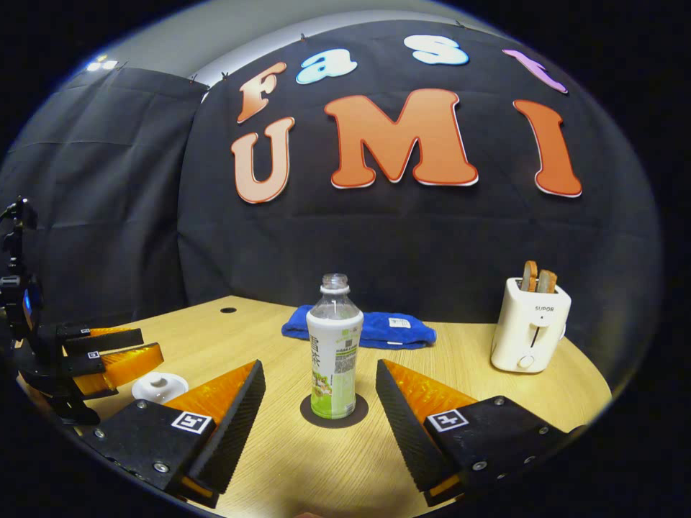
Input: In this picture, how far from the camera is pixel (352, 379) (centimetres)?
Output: Approx. 23.7 centimetres
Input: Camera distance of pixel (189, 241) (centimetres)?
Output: Approx. 86.9 centimetres
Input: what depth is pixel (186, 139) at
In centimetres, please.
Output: Approx. 85.2 centimetres
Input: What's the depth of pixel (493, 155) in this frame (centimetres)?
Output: Approx. 48.6 centimetres
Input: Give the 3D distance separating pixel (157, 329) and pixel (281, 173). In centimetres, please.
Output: Approx. 68.7 centimetres
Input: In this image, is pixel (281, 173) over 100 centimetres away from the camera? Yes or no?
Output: No
